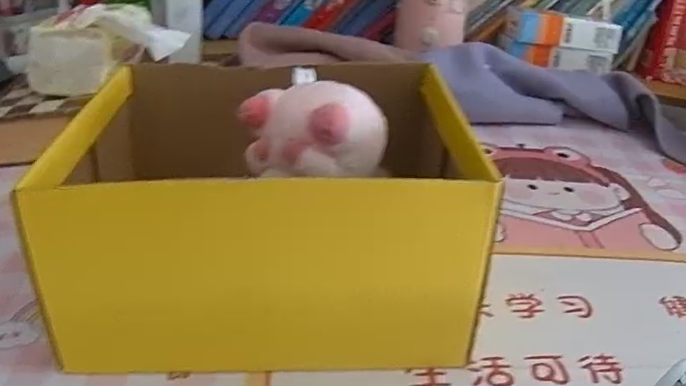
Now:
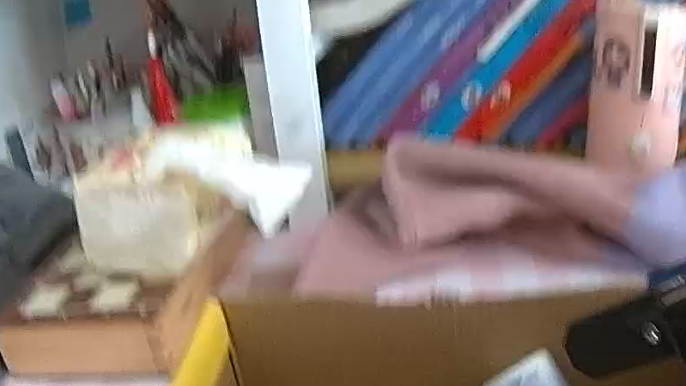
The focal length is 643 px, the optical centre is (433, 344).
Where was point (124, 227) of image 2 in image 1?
[62, 55]
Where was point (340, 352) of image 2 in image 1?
[194, 98]
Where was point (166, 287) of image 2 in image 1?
[84, 101]
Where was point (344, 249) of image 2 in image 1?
hidden
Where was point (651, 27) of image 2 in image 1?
out of view
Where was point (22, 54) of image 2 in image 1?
out of view
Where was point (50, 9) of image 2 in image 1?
out of view
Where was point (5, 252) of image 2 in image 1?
out of view
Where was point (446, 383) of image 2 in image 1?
hidden
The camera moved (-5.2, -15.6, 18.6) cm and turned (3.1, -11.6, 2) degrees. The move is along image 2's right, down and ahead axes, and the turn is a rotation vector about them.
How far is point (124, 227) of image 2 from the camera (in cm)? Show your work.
Match in image 1: (62, 55)
Lens distortion: too large to triangulate
Estimated depth: about 38.9 cm
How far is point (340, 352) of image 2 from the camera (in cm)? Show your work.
Match in image 1: (194, 98)
Lens distortion: too large to triangulate
Estimated depth: about 27.8 cm
